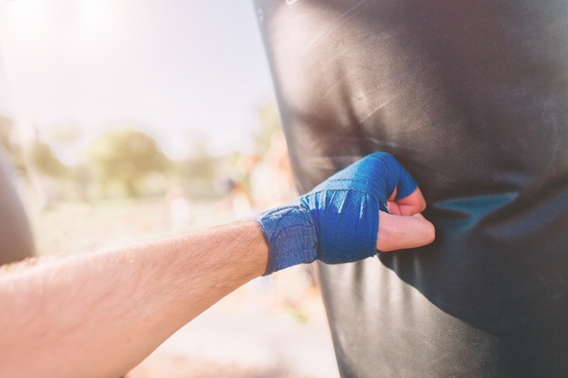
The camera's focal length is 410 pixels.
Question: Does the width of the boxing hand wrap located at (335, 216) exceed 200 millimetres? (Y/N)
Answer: N.

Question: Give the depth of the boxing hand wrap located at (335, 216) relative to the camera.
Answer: 394 millimetres.

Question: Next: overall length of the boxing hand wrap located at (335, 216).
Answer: 170 millimetres.

